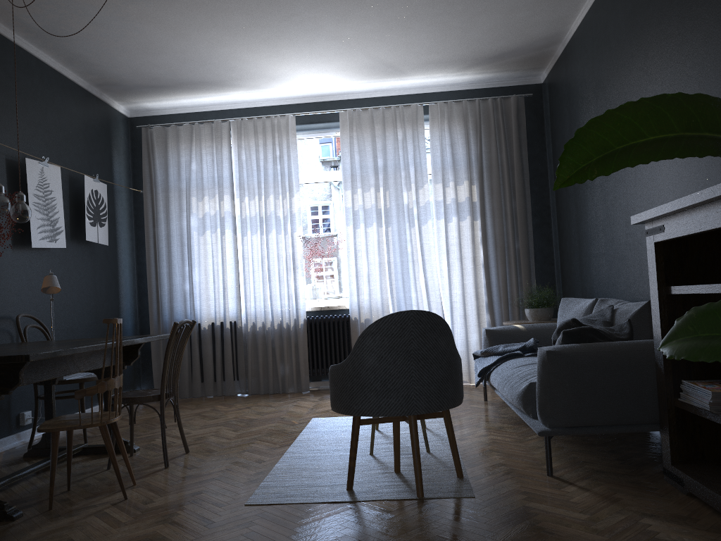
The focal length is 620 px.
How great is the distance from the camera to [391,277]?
6106 millimetres

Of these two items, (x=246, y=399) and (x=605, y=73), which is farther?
(x=246, y=399)

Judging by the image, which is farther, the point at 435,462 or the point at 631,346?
the point at 435,462

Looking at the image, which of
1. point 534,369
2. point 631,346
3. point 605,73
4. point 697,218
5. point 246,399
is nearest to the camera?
point 697,218

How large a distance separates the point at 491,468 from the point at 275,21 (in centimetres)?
354

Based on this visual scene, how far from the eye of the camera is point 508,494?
2671mm

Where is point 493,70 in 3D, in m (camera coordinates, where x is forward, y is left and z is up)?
(6.00, -1.28, 2.01)

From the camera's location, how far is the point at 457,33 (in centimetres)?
510

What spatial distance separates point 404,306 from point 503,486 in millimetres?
3416

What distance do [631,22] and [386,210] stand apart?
282 cm

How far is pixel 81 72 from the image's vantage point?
17.9ft

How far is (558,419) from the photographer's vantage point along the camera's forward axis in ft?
9.40

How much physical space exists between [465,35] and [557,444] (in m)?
3.39

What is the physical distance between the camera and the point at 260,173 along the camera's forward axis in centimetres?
628

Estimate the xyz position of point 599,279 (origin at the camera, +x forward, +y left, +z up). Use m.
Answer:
(4.84, -1.85, 0.01)

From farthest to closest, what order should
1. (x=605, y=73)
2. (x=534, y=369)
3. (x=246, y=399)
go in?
(x=246, y=399) → (x=605, y=73) → (x=534, y=369)

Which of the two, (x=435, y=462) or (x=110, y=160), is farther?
(x=110, y=160)

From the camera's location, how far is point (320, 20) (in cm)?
471

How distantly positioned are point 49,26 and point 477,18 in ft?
10.5

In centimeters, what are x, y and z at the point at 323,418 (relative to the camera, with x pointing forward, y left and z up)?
(467, 28, -103)

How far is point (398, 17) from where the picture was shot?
4.74 metres

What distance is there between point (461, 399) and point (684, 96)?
87.5 inches

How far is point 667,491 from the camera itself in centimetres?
258
